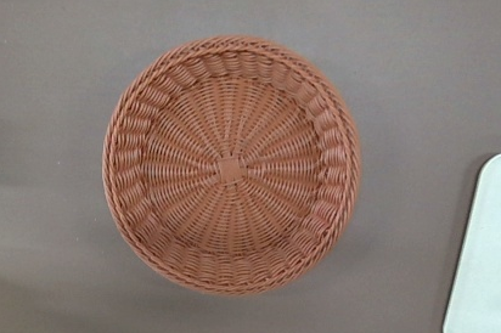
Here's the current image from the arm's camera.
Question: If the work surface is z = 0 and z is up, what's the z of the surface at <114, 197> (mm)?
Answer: 52 millimetres.

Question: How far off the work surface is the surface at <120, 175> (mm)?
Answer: 40 millimetres.

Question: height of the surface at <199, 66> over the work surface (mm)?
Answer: 32 millimetres.

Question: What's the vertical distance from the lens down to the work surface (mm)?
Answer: 592 millimetres.

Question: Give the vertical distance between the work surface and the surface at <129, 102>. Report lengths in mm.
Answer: 50 millimetres.

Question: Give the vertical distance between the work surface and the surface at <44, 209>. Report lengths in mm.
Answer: 0 millimetres.

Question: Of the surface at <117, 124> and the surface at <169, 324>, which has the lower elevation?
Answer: The surface at <169, 324>.

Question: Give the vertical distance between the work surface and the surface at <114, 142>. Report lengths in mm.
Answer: 50 millimetres.

